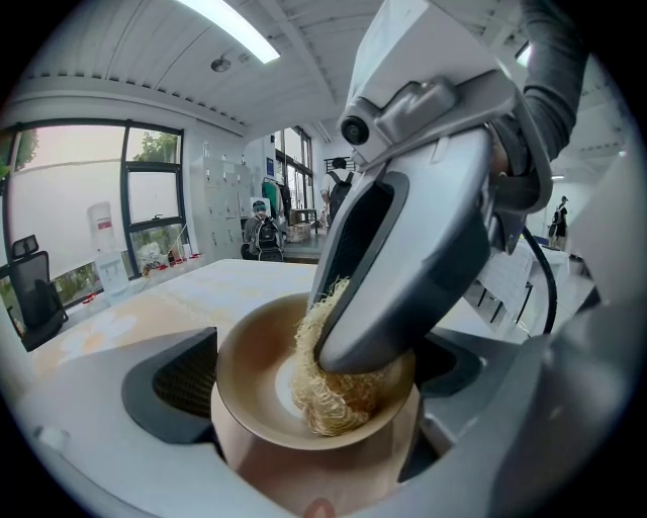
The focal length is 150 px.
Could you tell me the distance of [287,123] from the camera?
221.0 centimetres

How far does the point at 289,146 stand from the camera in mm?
4279

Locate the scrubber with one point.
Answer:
(326, 394)

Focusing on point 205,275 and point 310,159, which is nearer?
point 205,275

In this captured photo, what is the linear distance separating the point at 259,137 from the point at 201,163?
1.503 meters

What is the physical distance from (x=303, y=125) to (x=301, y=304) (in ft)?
20.047

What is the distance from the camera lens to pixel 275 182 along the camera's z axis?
3.420 meters

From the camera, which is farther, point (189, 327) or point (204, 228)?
point (204, 228)

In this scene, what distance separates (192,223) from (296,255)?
5.861 ft

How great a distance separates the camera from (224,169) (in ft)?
6.160

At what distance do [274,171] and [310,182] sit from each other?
1.491m

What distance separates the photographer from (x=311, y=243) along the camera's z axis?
330.0 centimetres

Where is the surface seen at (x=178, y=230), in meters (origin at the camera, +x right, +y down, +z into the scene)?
(-2.151, -0.413, 1.824)

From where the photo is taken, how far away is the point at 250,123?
2.371 m

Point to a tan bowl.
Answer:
(254,377)

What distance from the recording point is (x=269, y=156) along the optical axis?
345.0cm

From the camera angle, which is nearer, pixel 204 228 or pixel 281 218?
pixel 204 228

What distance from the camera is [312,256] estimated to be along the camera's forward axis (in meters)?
2.673

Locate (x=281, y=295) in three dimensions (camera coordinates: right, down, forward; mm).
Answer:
(-62, 64, 242)
